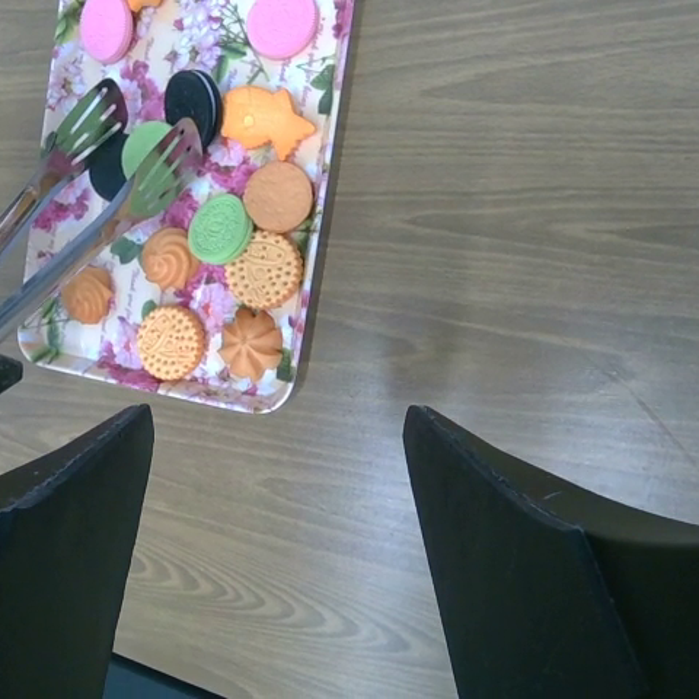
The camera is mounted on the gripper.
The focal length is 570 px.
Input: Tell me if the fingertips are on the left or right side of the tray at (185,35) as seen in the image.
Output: Right.
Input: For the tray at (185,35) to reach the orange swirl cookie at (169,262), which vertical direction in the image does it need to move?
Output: Down.
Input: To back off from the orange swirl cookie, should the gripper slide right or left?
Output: Right.
